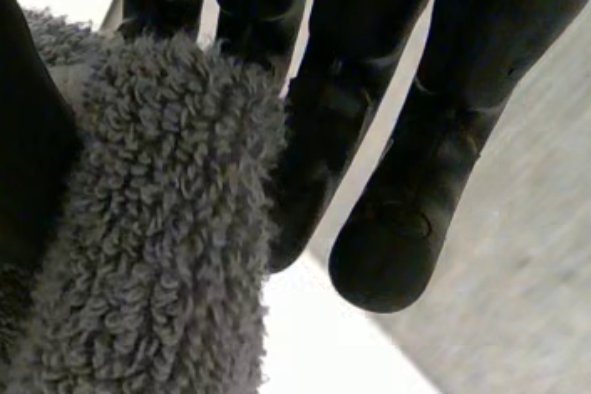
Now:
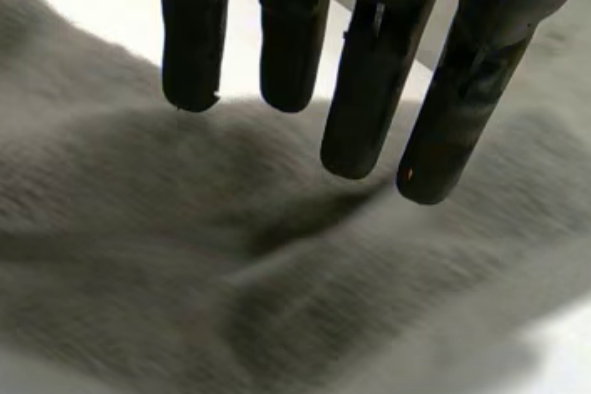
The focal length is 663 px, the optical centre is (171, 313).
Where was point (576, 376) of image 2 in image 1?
out of view
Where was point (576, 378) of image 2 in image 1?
out of view
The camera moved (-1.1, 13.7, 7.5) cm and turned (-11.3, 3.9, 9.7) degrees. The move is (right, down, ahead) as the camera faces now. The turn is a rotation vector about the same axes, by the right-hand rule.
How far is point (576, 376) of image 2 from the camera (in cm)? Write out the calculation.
In image 1: out of view, so can't triangulate
Depth ≈ 30.2 cm
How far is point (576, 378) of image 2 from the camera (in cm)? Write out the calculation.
In image 1: out of view, so can't triangulate
Depth ≈ 30.1 cm
